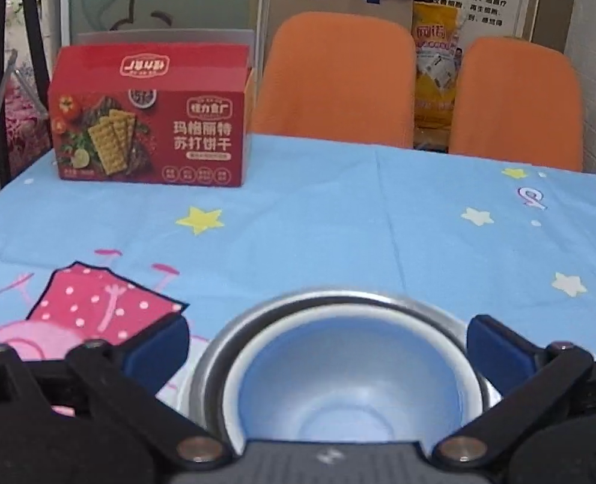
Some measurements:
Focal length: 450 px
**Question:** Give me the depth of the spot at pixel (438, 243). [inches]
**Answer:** About 16.7in

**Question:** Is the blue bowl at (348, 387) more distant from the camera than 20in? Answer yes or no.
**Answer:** No

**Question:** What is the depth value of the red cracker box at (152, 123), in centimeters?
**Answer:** About 45.0cm

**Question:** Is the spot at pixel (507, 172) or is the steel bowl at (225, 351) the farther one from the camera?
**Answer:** The spot at pixel (507, 172)

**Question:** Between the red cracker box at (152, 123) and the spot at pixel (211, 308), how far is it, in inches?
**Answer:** About 9.1in

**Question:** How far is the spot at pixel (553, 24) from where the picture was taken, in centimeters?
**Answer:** About 124.1cm

